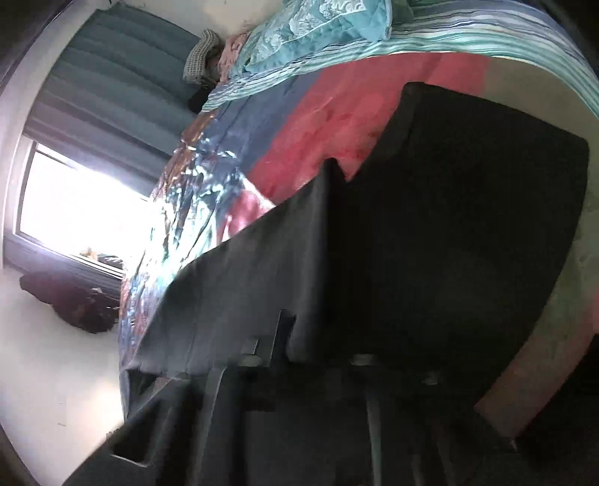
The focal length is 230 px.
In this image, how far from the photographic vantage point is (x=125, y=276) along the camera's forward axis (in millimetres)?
1108

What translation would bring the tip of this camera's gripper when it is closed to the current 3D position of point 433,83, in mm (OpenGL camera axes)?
(97, 165, 17)

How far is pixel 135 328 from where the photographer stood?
0.54 metres

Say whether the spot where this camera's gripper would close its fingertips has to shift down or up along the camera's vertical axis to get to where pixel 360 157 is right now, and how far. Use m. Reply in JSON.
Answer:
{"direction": "up", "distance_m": 0.105}

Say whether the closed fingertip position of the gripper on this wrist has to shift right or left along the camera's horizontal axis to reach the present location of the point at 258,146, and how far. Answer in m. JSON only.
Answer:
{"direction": "left", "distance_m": 0.063}

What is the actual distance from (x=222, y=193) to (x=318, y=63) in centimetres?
26.8

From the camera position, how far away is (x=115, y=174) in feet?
5.35

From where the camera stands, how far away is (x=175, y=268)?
0.39 metres

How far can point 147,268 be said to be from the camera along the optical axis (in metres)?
0.60

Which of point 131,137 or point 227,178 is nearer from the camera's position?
point 227,178

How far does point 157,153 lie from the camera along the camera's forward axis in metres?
1.77

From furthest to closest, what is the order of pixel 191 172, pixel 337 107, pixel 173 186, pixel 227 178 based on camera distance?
1. pixel 173 186
2. pixel 191 172
3. pixel 227 178
4. pixel 337 107

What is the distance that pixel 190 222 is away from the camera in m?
0.41

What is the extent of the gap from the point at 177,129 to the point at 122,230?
1688 millimetres

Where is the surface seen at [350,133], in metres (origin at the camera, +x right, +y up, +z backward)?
(0.040, 0.099, -0.163)

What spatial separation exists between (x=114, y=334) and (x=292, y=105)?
116.14 inches

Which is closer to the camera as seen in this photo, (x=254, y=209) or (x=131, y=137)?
(x=254, y=209)

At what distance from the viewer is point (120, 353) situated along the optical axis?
71.4 centimetres

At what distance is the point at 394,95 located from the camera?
139mm

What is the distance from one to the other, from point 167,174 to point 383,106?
1286 mm

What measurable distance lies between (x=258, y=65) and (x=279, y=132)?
498 mm

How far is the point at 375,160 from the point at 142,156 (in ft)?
8.04

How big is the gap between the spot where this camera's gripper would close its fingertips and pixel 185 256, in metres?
0.31

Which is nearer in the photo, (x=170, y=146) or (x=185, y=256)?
(x=185, y=256)

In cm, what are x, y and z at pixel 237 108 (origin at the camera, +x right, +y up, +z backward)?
(-17.5, 40.9, -52.1)

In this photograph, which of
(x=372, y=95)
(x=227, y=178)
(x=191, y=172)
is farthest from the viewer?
(x=191, y=172)

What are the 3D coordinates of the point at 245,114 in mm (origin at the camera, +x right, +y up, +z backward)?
(-124, 319, -435)
